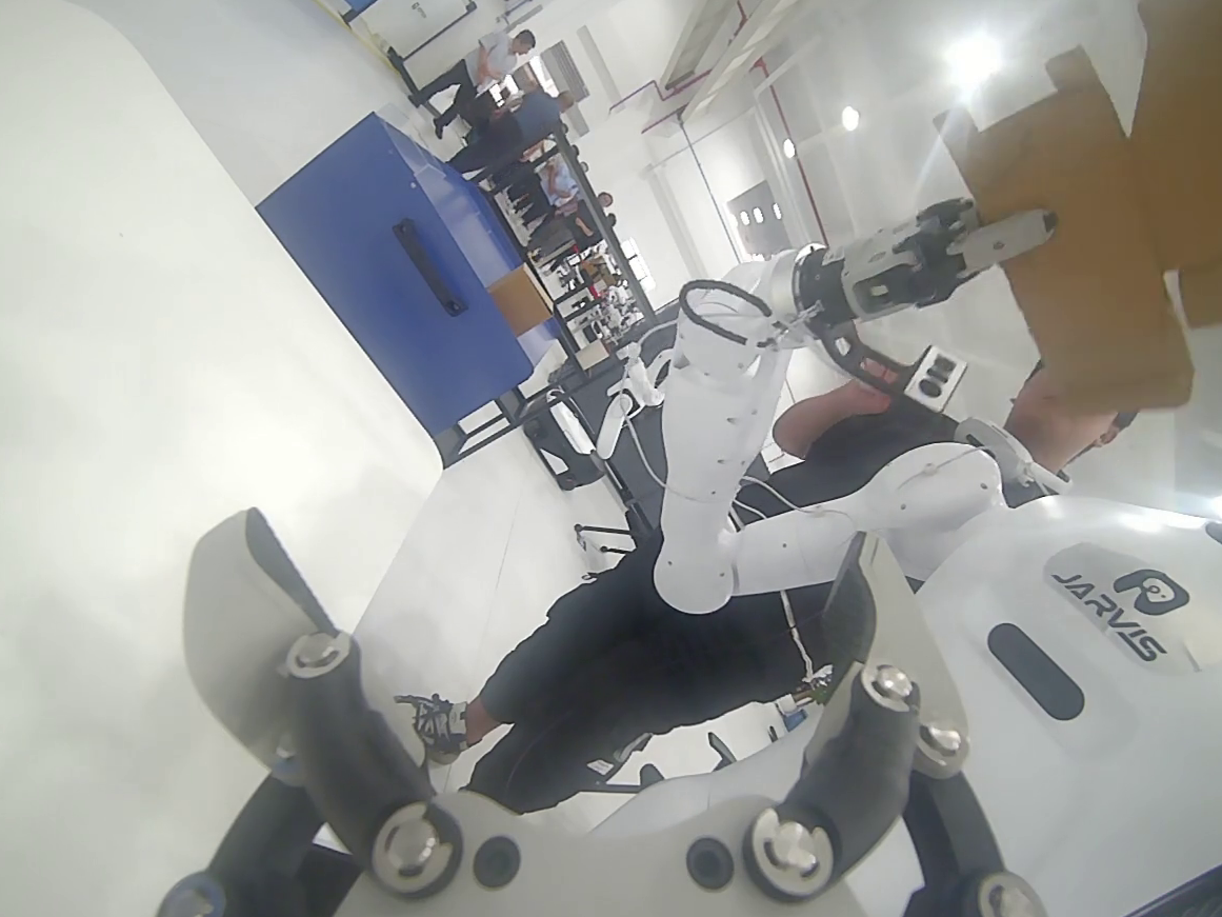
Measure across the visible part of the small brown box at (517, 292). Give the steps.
Physical size ≈ 8.9 cm
Edges: (507, 275), (537, 325)
Apparent size = √((537 − 507)² + (325 − 275)²) = 58 px
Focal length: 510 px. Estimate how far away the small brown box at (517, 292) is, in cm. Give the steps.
Depth = focal length × physical size ÷ apparent size = 510 × 8.9 ÷ 58 = 78.3 cm
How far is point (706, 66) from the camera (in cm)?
595.9
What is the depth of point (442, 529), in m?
1.953
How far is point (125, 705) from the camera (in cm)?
24.0
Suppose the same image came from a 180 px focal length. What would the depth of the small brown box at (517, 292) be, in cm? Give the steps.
Depth = focal length × physical size ÷ apparent size = 180 × 8.9 ÷ 58 = 27.6 cm
